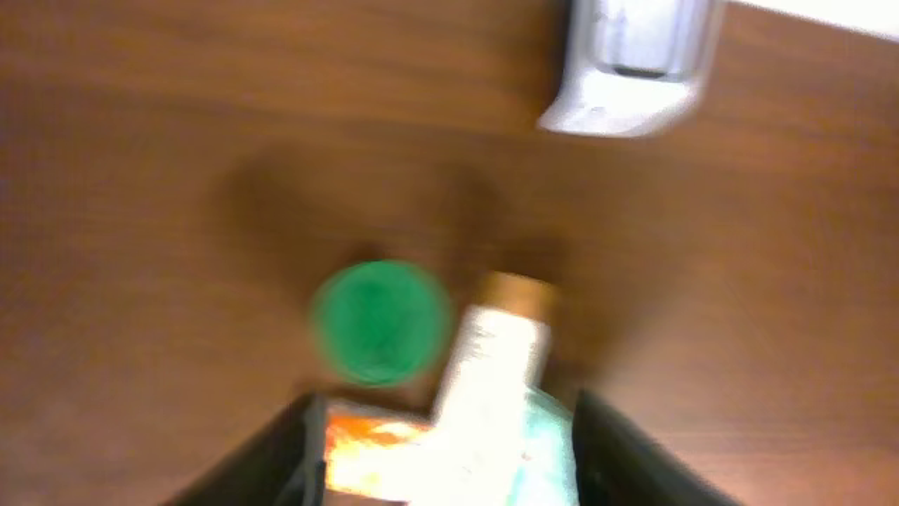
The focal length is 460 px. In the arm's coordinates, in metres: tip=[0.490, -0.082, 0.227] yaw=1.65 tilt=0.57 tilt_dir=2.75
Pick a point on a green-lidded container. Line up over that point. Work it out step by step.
Green-lidded container: at (382, 307)
Going straight down, the gripper lands at: (368, 330)
Gap right in the picture ~ 0.007 m
Gap up in the picture ~ 0.011 m
Picture right, in the arm's axes = (cos(yaw), sin(yaw)) = (cos(1.65), sin(1.65)) = (-0.079, 0.997)
Picture up, in the arm's axes = (-sin(yaw), cos(yaw)) = (-0.997, -0.079)
Move = gap right * picture right + gap up * picture up = 0.007 * (-0.079, 0.997) + 0.011 * (-0.997, -0.079) = (-0.012, 0.006) m
Target = tip + move = (0.490, -0.082) + (-0.012, 0.006) = (0.478, -0.076) m
Distance to move = sqrt((-0.012)**2 + 0.006**2) = 0.013 m
Lined up already (within 0.02 m)? 0.013 < 0.02, so yes
